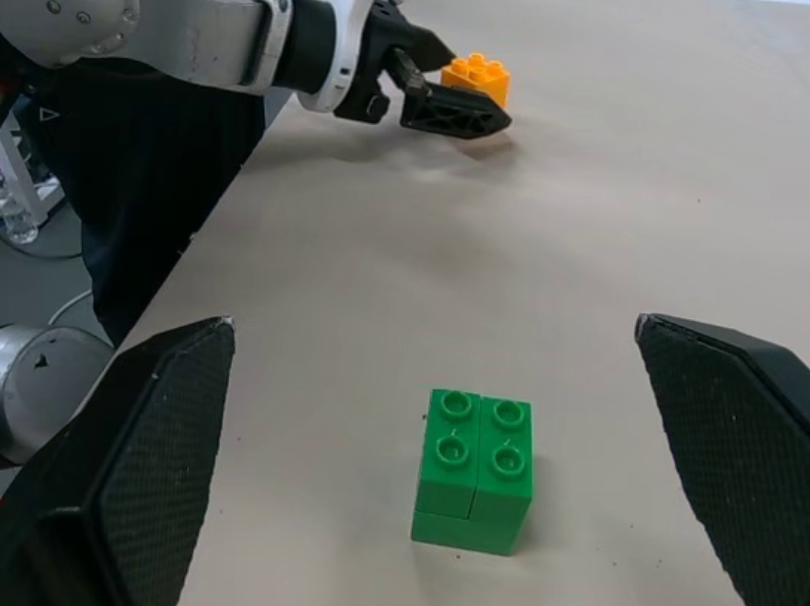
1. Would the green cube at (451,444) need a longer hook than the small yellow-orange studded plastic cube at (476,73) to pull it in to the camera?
no
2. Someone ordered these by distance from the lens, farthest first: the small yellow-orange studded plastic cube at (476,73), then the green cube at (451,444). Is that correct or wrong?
correct
